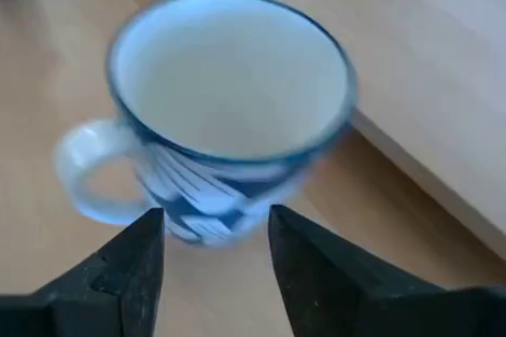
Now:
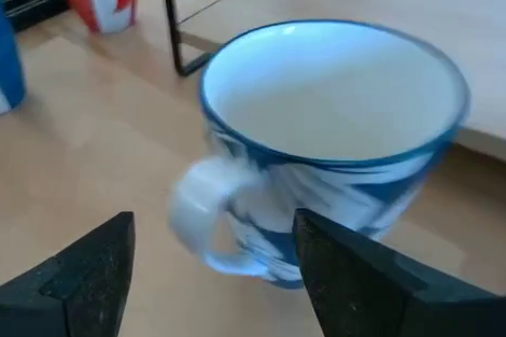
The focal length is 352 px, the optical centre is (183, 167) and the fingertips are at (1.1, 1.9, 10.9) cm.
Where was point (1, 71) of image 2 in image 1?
out of view
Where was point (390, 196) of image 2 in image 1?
[253, 191]
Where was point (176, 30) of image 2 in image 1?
out of view
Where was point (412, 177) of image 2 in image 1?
[277, 179]
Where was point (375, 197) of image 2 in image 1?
[238, 190]
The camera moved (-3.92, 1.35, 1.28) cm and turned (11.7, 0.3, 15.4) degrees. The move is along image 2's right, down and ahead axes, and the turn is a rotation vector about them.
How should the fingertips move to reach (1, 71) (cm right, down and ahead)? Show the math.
Same point in image 1: out of view, so can't triangulate
Estimated depth ≈ 28.6 cm
Right of the camera ≈ -14.9 cm
Down from the camera ≈ -7.9 cm
From the fingertips = (right, down, depth) - fingertips = (-14.9, -7.9, 28.6) - (1.1, 1.9, 10.9) = (-16.0, -9.8, 17.7) cm
Is that point where the fingertips would close? no
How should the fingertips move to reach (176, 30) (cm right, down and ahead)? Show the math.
Same point in image 1: out of view, so can't triangulate
Estimated depth ≈ 29.2 cm
Right of the camera = (x - centre x) * depth / focal length = (176 - 183) * 29.2 / 352 = -0.6 cm
Down from the camera = (y - centre y) * depth / focal length = (30 - 167) * 29.2 / 352 = -11.4 cm
From the fingertips = (right, down, depth) - fingertips = (-0.6, -11.4, 29.2) - (1.1, 1.9, 10.9) = (-1.7, -13.3, 18.3) cm
Is that point where the fingertips would close? no
